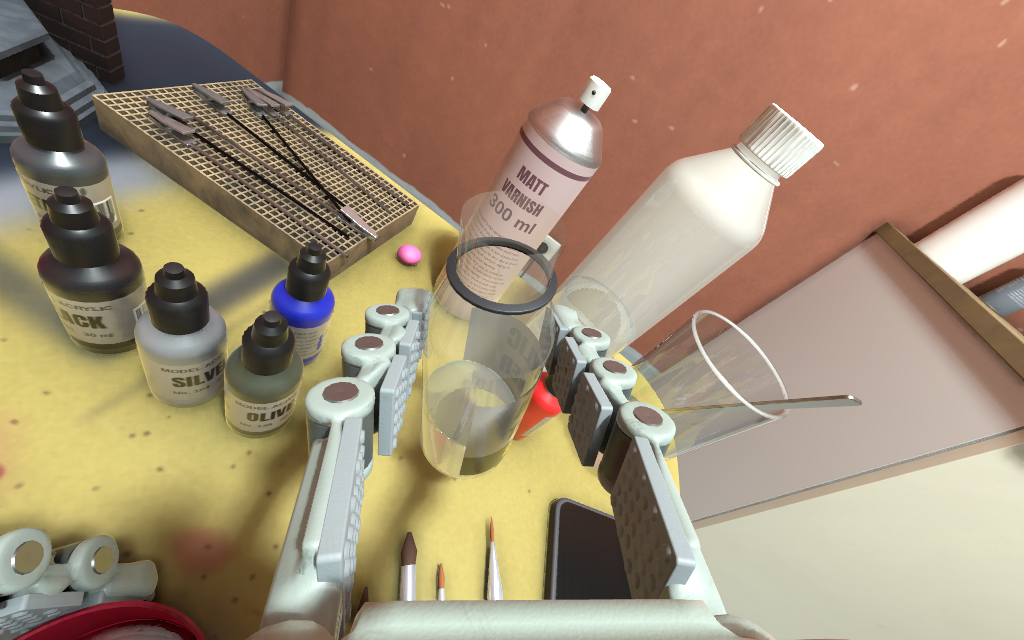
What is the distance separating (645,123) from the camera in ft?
2.959

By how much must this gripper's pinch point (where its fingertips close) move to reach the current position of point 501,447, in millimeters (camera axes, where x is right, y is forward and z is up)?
(4, 33, -54)

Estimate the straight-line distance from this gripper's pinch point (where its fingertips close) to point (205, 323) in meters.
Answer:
0.121

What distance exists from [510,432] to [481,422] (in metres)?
0.027

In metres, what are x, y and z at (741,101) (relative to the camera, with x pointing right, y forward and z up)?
(0.499, 0.816, 0.475)

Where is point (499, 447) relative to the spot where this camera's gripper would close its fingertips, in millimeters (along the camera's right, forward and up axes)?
(3, 30, -53)

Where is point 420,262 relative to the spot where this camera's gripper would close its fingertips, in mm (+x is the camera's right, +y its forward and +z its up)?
(-72, 184, 59)

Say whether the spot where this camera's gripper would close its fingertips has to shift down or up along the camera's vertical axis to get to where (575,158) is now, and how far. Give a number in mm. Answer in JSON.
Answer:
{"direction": "up", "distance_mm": 99}

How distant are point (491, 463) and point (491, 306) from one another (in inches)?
4.35

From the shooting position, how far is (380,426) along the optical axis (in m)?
0.097

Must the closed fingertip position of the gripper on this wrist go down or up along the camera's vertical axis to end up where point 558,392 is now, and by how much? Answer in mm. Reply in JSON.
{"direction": "down", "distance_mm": 18}

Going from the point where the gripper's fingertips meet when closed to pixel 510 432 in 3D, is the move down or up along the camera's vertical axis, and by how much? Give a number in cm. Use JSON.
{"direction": "down", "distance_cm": 4.4}

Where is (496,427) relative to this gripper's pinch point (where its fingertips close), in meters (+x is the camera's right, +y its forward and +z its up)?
(0.003, 0.009, -0.037)

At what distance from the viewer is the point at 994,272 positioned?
2.709ft

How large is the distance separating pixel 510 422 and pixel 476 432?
0.015m

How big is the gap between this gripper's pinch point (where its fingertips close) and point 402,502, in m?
0.125

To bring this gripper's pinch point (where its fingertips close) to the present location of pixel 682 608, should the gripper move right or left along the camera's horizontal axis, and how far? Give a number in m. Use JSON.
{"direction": "right", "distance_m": 0.031}

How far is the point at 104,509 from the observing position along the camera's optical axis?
15.4cm

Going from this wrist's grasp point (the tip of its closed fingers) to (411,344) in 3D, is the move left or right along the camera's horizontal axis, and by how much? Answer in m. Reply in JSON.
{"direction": "left", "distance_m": 0.022}

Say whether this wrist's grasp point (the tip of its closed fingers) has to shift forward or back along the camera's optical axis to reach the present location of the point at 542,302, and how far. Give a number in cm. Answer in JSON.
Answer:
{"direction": "back", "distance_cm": 3.0}
